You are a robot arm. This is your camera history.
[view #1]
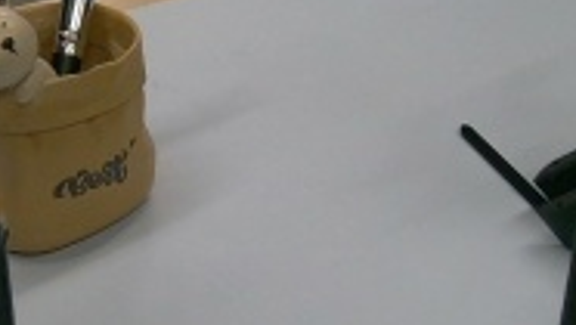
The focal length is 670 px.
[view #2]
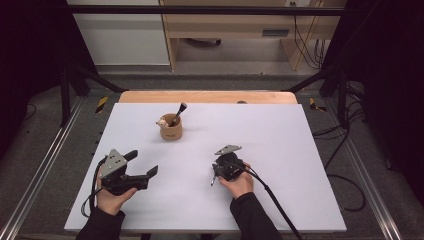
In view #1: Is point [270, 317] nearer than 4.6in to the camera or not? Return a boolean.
false
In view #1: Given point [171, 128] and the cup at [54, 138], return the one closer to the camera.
the cup at [54, 138]
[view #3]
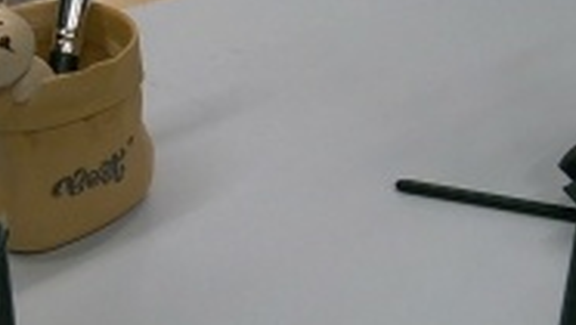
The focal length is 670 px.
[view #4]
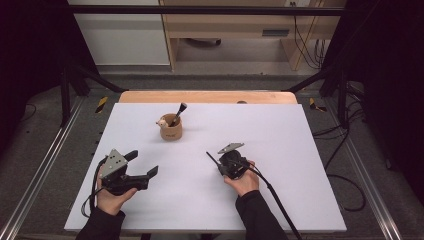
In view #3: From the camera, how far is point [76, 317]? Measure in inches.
approx. 9.6in
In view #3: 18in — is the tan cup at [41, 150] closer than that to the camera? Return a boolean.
true
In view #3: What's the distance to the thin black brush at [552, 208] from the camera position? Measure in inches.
approx. 12.3in
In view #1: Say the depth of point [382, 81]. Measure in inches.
approx. 16.0in
